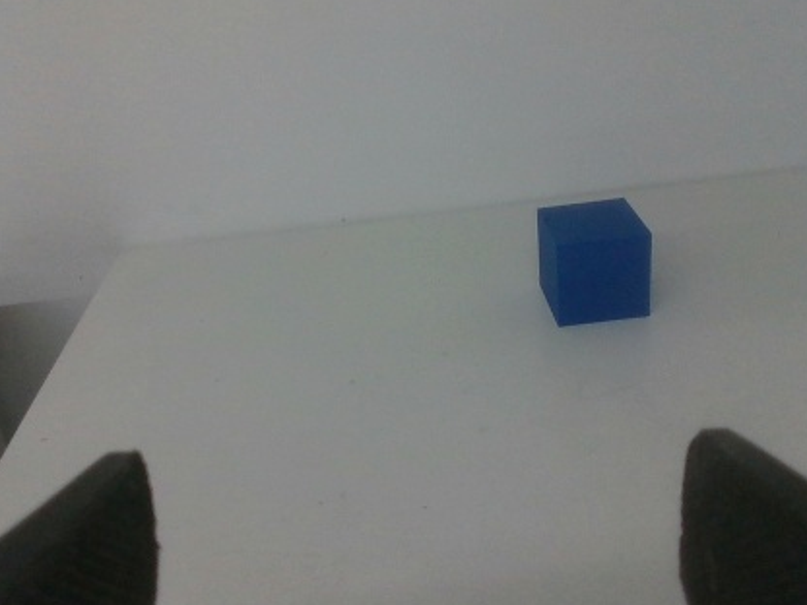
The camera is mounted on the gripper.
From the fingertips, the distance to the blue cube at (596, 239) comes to 36.0 cm.
